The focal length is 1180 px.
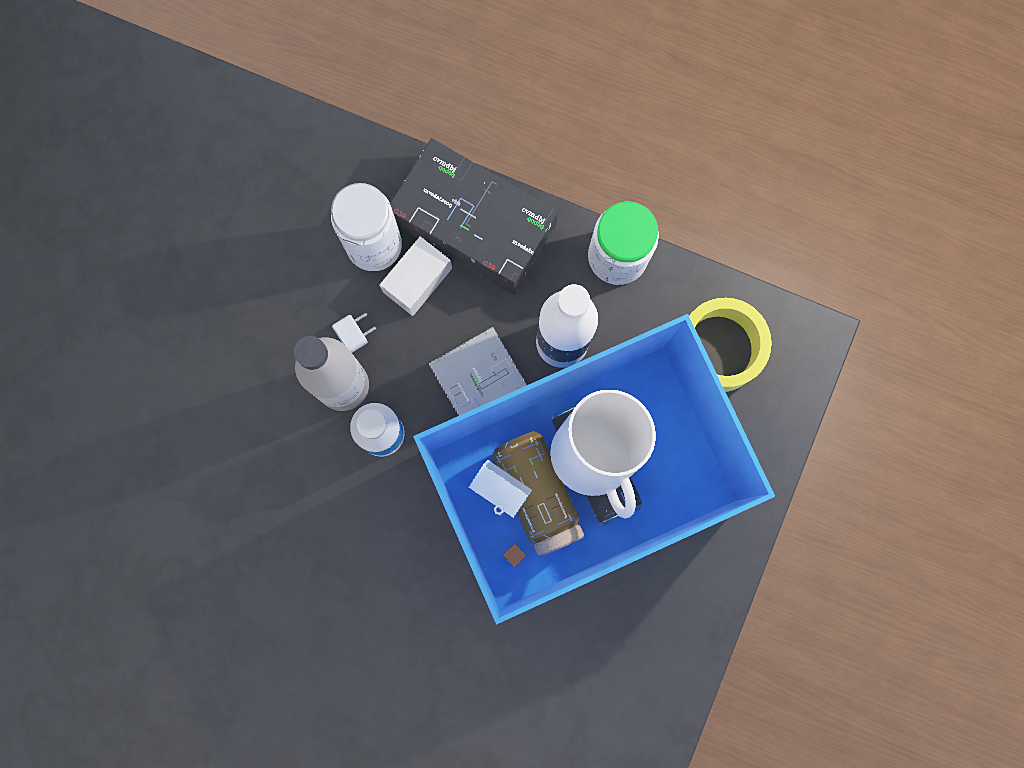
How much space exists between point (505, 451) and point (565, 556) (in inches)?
5.62

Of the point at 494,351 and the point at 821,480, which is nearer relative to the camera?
the point at 494,351

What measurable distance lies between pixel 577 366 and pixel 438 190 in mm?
281

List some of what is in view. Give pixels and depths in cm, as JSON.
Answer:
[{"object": "bottle", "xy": [330, 372], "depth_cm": 117.0}]

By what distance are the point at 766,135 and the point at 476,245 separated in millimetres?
1066

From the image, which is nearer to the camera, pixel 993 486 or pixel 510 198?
pixel 510 198

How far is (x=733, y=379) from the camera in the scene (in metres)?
1.300

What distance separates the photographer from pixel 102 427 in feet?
4.384

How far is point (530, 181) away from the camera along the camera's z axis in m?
2.175

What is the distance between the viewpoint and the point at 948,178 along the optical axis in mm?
2182

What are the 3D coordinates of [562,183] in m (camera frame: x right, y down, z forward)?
(0.093, -0.368, 2.175)

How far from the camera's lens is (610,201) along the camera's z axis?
217.1 centimetres

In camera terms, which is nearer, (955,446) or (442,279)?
(442,279)

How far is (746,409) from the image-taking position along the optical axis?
134.4cm

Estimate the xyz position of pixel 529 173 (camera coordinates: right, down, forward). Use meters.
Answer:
(0.032, -0.387, 2.177)

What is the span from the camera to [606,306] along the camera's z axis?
53.52 inches

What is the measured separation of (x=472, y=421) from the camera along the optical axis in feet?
4.018

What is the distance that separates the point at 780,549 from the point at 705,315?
2.914 feet
